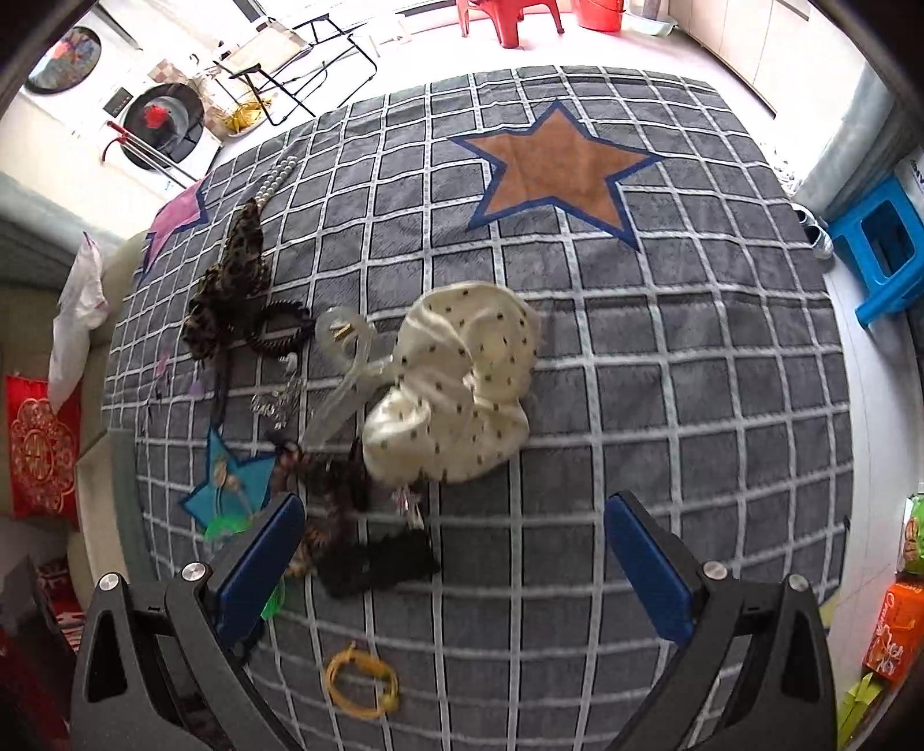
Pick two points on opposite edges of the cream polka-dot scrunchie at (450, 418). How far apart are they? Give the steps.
Physical size ≈ 8.4 cm
Edges: (440, 480), (461, 284)
Apparent size = sqrt((461 - 440)^2 + (480 - 284)^2) = 197 px
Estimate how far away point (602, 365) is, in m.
0.169
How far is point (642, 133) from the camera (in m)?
0.187
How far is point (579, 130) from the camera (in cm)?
19.9
